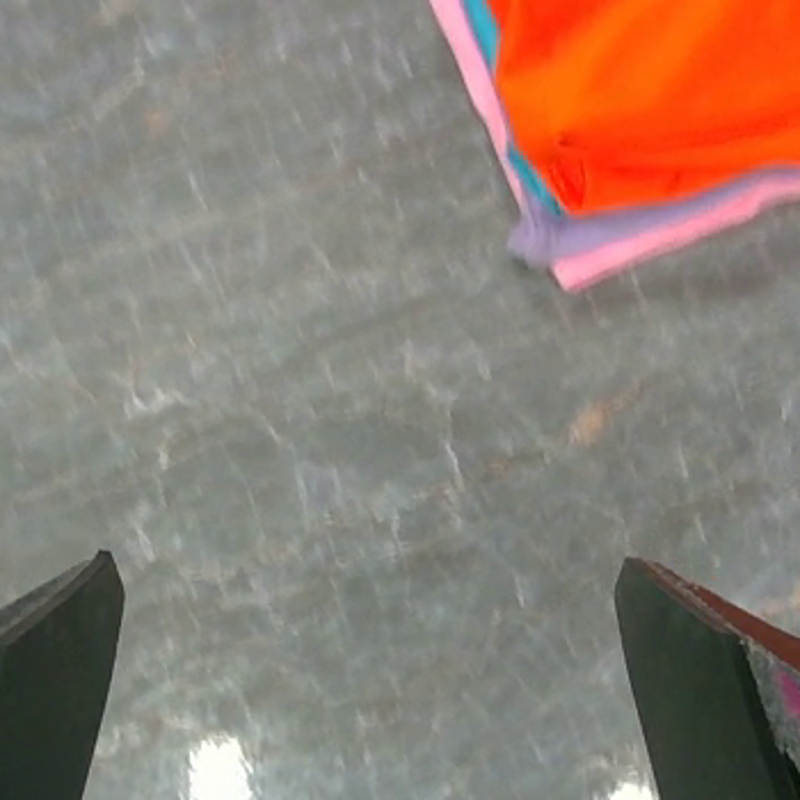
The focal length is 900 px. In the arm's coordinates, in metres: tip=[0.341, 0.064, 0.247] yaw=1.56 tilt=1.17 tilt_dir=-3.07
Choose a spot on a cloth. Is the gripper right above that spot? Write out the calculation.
Cloth: pixel (577, 268)
Spot straight below the gripper: (478, 669)
Error right in the picture: about 0.052 m
Error up in the picture: about 0.172 m
Picture right, in the arm's axes = (cos(yaw), sin(yaw)) = (cos(1.56), sin(1.56)) = (0.011, 1.000)
Picture up, in the arm's axes = (-sin(yaw), cos(yaw)) = (-1.000, 0.011)
Move = error right * picture right + error up * picture up = 0.052 * (0.011, 1.000) + 0.172 * (-1.000, 0.011) = (-0.171, 0.054) m
Target = tip + move = (0.341, 0.064) + (-0.171, 0.054) = (0.170, 0.118) m
Distance to move = sqrt((-0.171)^2 + 0.054^2) = 0.179 m
Lined up (within 0.02 m)? 0.179 >= 0.02, so no
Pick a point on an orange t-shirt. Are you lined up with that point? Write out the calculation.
Orange t-shirt: pixel (689, 46)
Spot straight below the gripper: (478, 669)
Error right in the picture: about 0.098 m
Error up in the picture: about 0.230 m
Picture right, in the arm's axes = (cos(yaw), sin(yaw)) = (cos(1.56), sin(1.56)) = (0.011, 1.000)
Picture up, in the arm's axes = (-sin(yaw), cos(yaw)) = (-1.000, 0.011)
Move = error right * picture right + error up * picture up = 0.098 * (0.011, 1.000) + 0.230 * (-1.000, 0.011) = (-0.229, 0.101) m
Target = tip + move = (0.341, 0.064) + (-0.229, 0.101) = (0.112, 0.165) m
Distance to move = sqrt((-0.229)^2 + 0.101^2) = 0.250 m
Lined up (within 0.02 m)? 0.250 >= 0.02, so no
